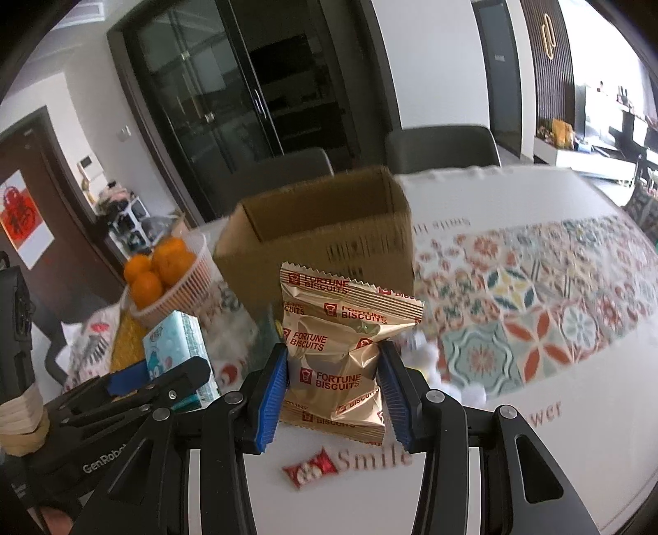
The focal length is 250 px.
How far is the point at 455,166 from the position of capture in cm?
63.7

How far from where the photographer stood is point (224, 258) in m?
0.274

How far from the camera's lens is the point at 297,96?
8.524 ft

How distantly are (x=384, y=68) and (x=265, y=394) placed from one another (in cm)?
149.8

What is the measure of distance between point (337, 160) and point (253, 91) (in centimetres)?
165.9

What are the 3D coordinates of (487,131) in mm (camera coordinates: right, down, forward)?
(490, -479, 585)

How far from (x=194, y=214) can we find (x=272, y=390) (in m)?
1.943

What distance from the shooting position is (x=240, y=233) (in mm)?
362

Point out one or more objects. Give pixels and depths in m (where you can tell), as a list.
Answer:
- red candy [309,470]: 0.212 m
- gold biscuit bag [341,354]: 0.105 m
- desk [589,418]

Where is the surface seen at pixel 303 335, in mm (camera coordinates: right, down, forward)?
(-13, 24, 113)

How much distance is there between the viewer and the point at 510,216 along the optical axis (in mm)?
424

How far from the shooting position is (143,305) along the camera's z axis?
38.2 cm

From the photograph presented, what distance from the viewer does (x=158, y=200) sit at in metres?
1.487

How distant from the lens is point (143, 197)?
4.742ft

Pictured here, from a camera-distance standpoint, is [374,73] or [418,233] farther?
[374,73]

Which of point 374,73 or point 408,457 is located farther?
point 374,73

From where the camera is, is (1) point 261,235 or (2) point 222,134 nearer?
(1) point 261,235

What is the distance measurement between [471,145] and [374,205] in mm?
522
